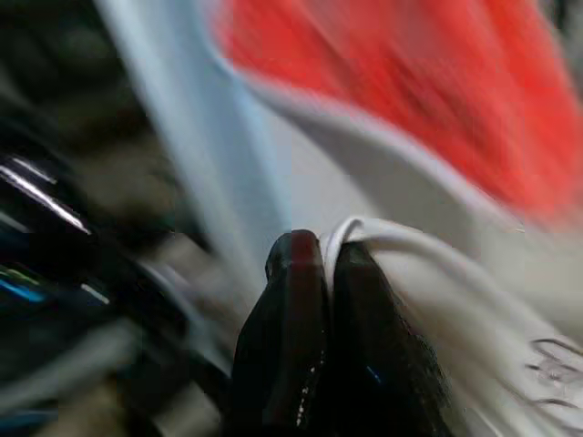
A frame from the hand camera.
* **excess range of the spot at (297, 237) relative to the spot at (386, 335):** 2.6 centimetres
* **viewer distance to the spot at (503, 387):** 10.4 centimetres
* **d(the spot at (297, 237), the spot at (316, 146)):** 21.3 centimetres
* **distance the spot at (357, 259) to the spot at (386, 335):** 2.2 centimetres
